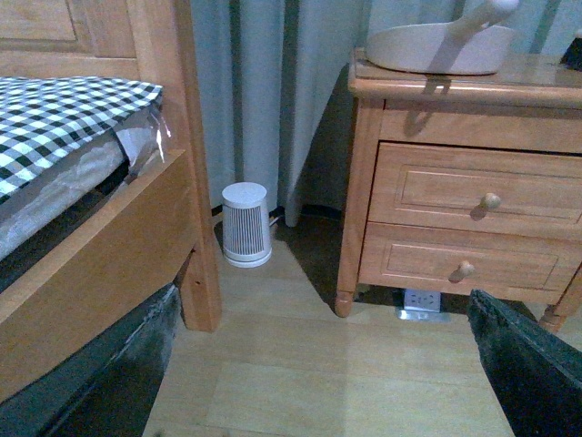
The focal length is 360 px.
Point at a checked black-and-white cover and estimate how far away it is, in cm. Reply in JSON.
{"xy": [55, 119], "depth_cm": 32.1}
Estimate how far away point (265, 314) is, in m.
0.80
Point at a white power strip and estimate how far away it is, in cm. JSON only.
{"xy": [420, 303], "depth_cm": 78.8}
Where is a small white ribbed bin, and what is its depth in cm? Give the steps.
Position in the image: (246, 223)
Opposite edges: (246, 182), (246, 267)
Span in pixels = 267 − 182 = 85 px
Real span ≈ 21.5 cm
Distance = focal length × real span ÷ span in pixels = 360 × 21.5 ÷ 85 = 91.1 cm
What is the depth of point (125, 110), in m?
0.39
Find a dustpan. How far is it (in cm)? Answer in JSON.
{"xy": [438, 46], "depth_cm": 51.0}
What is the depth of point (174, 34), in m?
0.44
